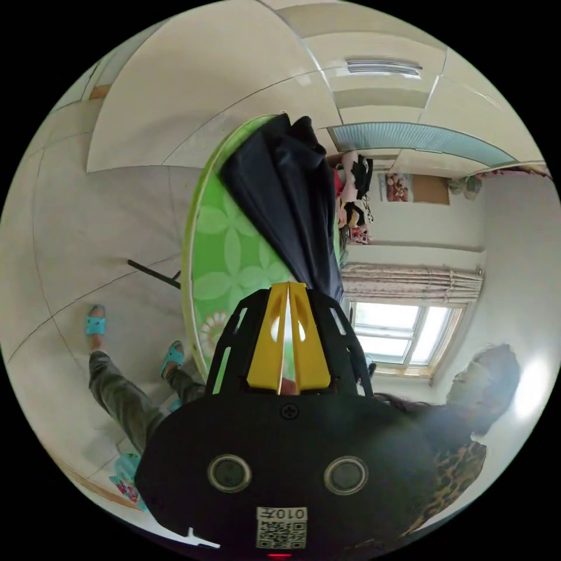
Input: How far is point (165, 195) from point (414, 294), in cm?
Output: 306.2 centimeters
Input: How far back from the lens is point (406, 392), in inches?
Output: 90.2 inches
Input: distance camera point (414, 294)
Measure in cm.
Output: 201.5 centimeters
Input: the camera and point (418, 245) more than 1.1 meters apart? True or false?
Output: True
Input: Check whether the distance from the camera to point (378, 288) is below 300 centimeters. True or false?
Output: True
